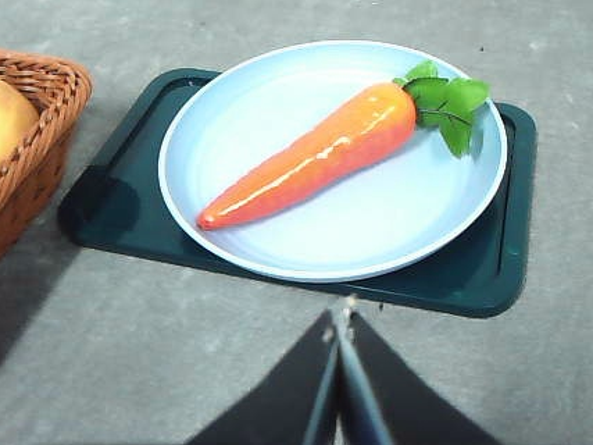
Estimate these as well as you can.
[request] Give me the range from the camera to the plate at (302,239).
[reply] The plate at (302,239) sits about 33.6 centimeters away.
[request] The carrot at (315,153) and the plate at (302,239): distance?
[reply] roughly 4.8 centimeters
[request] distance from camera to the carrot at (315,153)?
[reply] I'd say 34.0 centimeters.
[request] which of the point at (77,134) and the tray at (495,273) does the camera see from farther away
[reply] It would be the point at (77,134).
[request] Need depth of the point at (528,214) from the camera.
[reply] It's 33.3 centimeters away.
